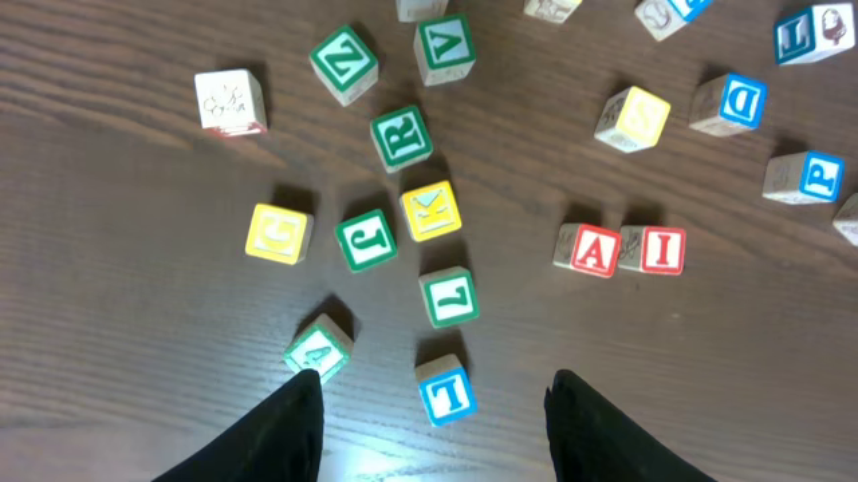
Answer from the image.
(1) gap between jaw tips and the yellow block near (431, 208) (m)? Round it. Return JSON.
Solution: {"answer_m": 0.17}
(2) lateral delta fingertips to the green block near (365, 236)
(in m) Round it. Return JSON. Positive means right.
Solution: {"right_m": -0.04}
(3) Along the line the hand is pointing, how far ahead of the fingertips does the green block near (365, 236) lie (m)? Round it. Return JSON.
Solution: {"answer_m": 0.16}
